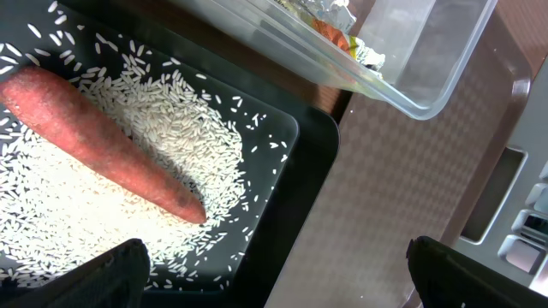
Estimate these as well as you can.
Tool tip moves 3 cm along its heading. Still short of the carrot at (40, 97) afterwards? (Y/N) Y
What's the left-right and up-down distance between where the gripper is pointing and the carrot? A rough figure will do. 11 cm left and 4 cm up
